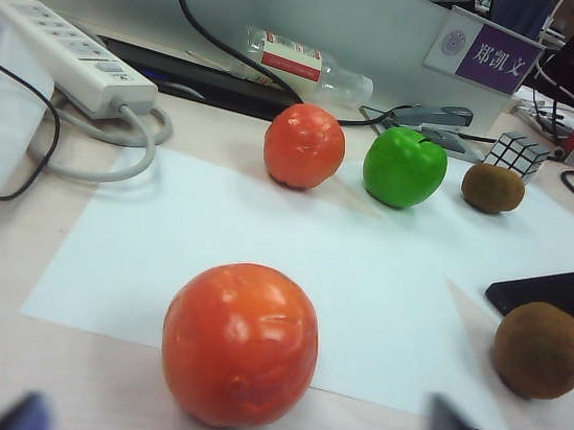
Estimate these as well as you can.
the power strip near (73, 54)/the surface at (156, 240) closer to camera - the surface at (156, 240)
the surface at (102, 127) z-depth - 0.406 m
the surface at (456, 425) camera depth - 0.296 m
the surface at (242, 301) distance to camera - 0.210 m
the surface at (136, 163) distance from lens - 0.387 m
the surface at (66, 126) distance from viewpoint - 0.388 m
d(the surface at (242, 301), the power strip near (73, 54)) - 0.305 m
